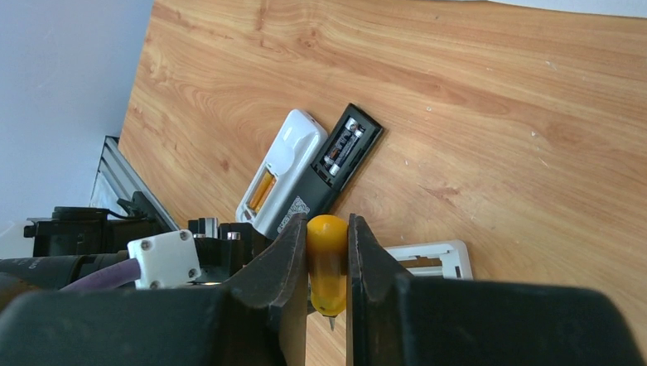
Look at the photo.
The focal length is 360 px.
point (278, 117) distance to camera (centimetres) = 35.3
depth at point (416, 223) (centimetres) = 24.7
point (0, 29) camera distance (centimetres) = 52.9
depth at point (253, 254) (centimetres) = 19.6
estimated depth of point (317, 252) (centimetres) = 12.5
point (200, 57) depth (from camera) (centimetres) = 47.1
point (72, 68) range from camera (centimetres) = 60.4
